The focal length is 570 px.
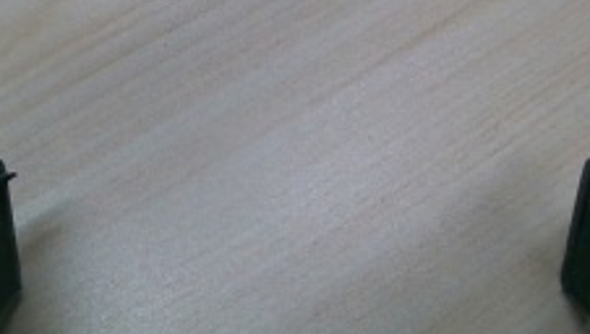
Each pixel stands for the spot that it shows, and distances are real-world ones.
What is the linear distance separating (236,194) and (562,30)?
8.2 centimetres

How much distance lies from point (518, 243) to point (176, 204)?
6.3 cm

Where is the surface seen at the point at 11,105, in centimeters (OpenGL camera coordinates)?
(-5.8, 1.3, -11.0)

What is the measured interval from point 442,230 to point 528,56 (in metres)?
0.046

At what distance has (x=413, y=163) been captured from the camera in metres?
0.113

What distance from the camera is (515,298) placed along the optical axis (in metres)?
0.104

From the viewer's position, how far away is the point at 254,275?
10.1 centimetres

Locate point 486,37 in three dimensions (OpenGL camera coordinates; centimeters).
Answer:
(4.1, 2.8, -12.8)

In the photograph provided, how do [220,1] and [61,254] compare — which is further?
[220,1]

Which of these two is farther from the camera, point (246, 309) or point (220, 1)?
point (220, 1)

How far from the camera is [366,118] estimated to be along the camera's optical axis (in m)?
0.117

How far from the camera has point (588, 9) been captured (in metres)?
0.134

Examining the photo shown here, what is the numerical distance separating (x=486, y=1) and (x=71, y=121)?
0.313ft

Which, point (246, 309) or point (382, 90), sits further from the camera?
point (382, 90)

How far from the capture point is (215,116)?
114 mm

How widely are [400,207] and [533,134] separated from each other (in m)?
0.033

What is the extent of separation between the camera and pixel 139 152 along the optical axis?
0.109m

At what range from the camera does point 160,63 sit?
0.386ft

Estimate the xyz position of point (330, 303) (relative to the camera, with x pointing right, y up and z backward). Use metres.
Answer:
(0.006, -0.024, -0.101)

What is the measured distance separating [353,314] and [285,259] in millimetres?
15

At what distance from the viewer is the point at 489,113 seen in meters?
0.120
